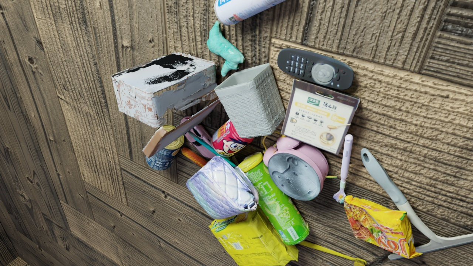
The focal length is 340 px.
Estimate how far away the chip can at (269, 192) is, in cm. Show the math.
Opposite edges: (246, 157), (300, 242)
True size across the line of sight ~ 22.8 cm
Size in pixels = sqrt((300 - 246)**2 + (242 - 157)**2) = 101 px
Depth = focal length * true size / size in pixels = 340 * 22.8 / 101 = 76.8 cm
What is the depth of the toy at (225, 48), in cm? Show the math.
Opposite edges: (209, 31), (236, 69)
True size across the line of sight ~ 9.2 cm
Size in pixels = sqrt((236 - 209)**2 + (69 - 31)**2) = 47 px
Depth = focal length * true size / size in pixels = 340 * 9.2 / 47 = 66.6 cm
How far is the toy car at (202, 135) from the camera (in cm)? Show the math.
Opposite edges: (183, 117), (214, 156)
True size across the line of sight ~ 12.1 cm
Size in pixels = sqrt((214 - 183)**2 + (156 - 117)**2) = 50 px
Depth = focal length * true size / size in pixels = 340 * 12.1 / 50 = 82.3 cm
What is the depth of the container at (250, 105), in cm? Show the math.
Opposite edges: (240, 70), (262, 136)
True size across the line of sight ~ 13.3 cm
Size in pixels = sqrt((262 - 240)**2 + (136 - 70)**2) = 70 px
Depth = focal length * true size / size in pixels = 340 * 13.3 / 70 = 64.6 cm
